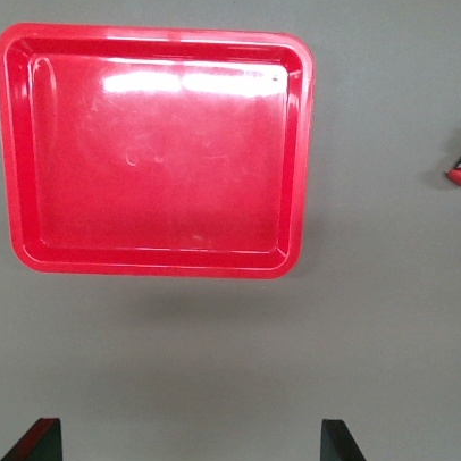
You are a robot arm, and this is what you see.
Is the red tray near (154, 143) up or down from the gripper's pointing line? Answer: Move up.
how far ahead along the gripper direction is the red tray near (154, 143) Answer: 14.0 inches along the approach axis.
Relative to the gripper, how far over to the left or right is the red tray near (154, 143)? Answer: 2.6 inches left, more or less.
